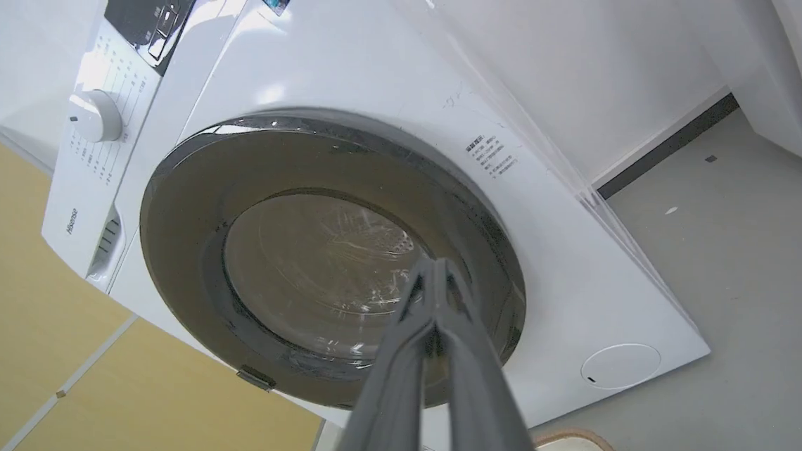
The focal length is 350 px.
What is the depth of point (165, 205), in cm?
37.7
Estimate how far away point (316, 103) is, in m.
0.329
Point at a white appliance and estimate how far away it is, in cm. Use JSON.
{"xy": [260, 92], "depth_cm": 32.9}
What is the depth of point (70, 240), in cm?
48.6
